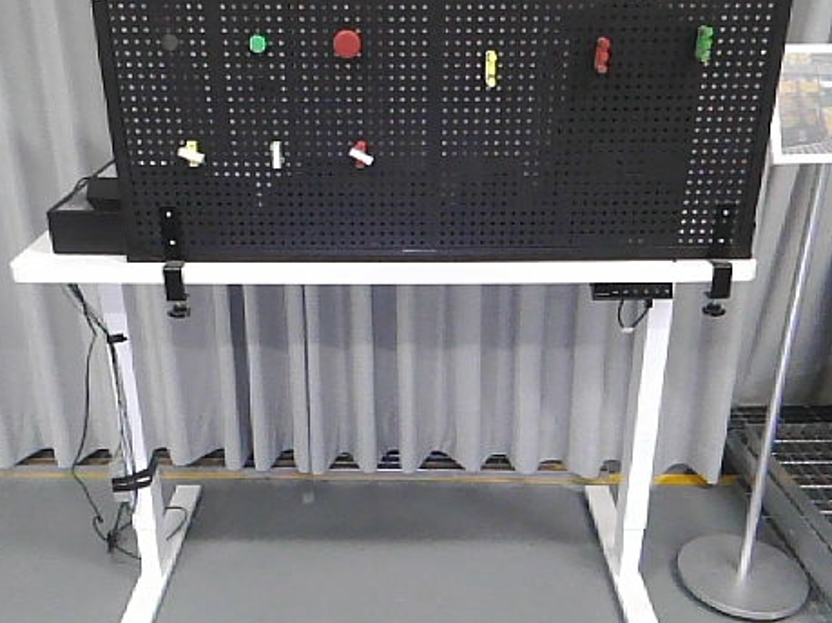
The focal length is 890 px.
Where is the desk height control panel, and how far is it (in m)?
(615, 288), 1.398 m
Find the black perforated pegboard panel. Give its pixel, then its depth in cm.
(294, 105), 132.0 cm
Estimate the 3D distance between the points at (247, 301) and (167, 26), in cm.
96.0
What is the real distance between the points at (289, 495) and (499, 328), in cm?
70.3
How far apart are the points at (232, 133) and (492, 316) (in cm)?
103.1
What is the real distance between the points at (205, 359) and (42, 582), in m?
0.67
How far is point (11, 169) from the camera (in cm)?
210.3
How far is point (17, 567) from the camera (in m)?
2.10
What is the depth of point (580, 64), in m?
1.30
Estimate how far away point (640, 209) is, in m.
1.40
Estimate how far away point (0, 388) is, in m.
2.35
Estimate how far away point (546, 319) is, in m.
2.18
